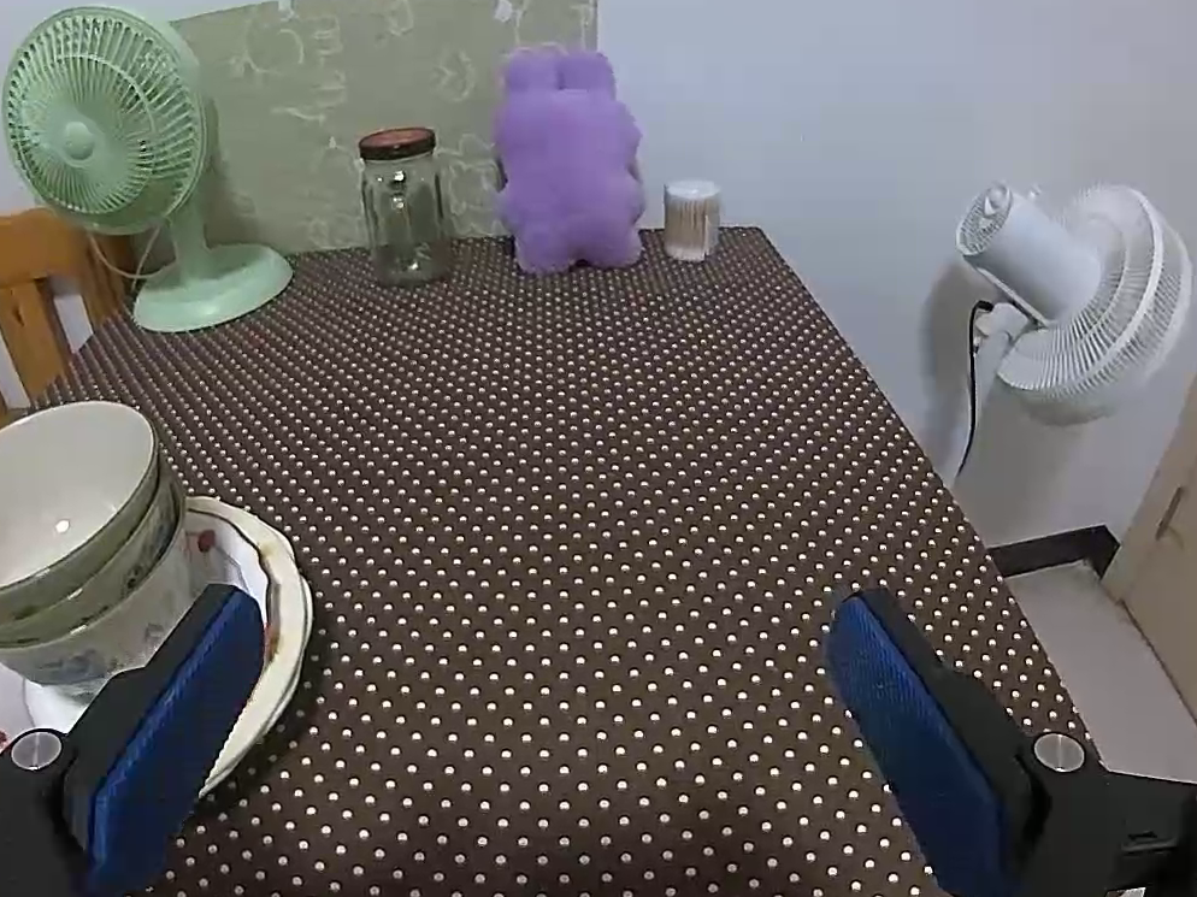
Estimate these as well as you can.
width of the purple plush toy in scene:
0.13m
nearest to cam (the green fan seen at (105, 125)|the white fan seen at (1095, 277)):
The green fan
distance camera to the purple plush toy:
0.66m
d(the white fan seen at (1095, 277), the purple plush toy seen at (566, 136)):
0.58m
